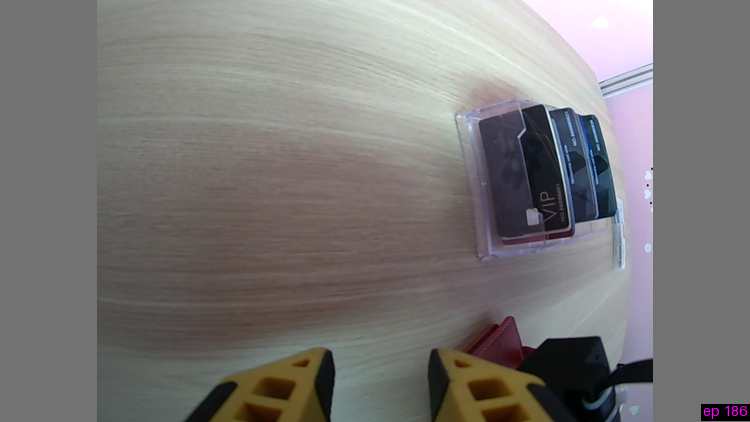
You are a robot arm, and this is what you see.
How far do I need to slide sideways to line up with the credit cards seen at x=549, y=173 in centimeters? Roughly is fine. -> right: 11
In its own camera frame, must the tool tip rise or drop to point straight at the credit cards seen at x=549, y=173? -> up
